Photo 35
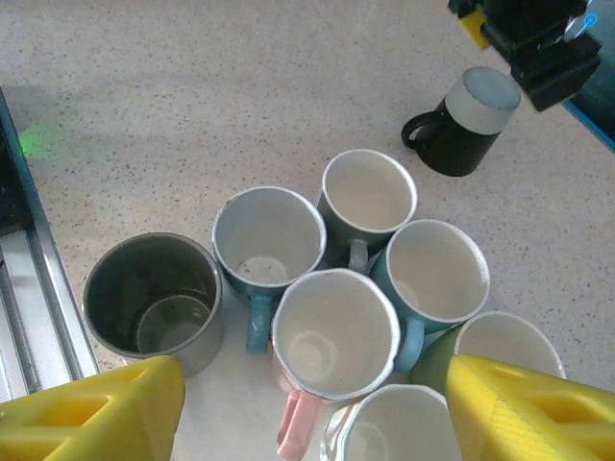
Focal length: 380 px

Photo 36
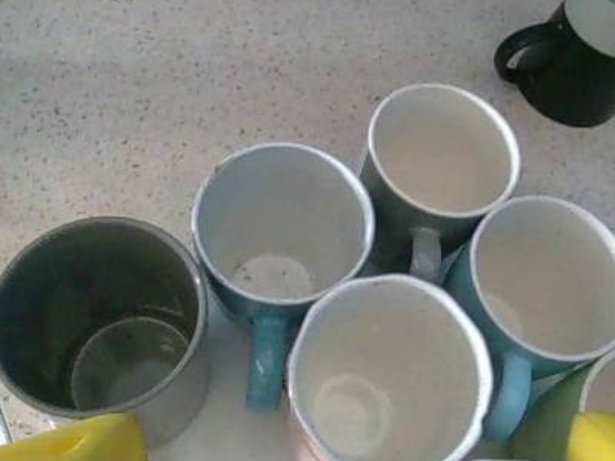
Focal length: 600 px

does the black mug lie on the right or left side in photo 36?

right

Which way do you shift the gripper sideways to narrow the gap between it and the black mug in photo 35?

right

